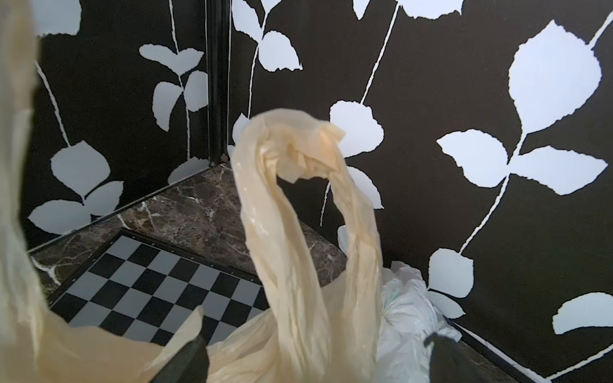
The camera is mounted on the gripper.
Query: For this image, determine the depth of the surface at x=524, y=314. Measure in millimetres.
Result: 426 millimetres.
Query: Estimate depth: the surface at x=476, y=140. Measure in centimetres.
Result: 37 centimetres.
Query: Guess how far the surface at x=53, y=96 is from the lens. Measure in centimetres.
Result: 41 centimetres.
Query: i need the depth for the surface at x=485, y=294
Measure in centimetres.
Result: 45 centimetres.
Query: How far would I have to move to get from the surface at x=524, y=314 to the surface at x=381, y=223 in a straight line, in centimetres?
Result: 24 centimetres.
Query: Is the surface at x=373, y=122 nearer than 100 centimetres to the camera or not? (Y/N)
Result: Y.
